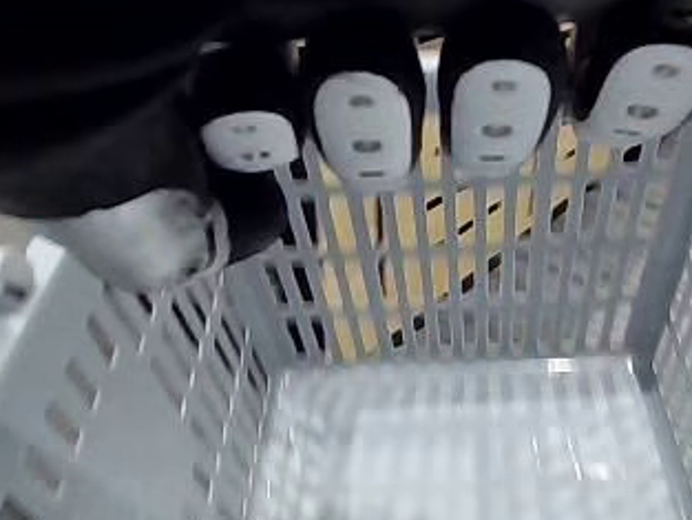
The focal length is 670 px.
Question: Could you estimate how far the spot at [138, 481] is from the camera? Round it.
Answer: 25 centimetres.

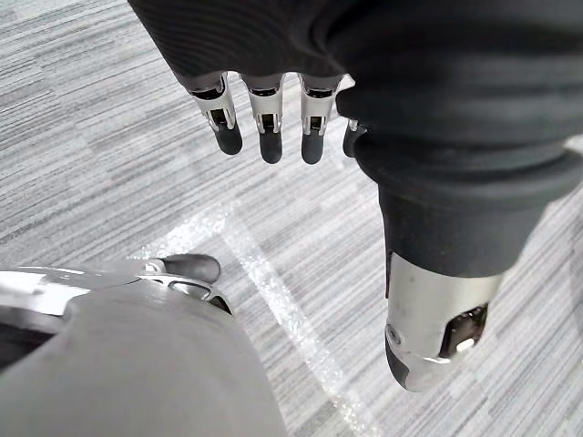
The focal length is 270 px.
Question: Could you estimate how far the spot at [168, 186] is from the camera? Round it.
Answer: 59 centimetres.

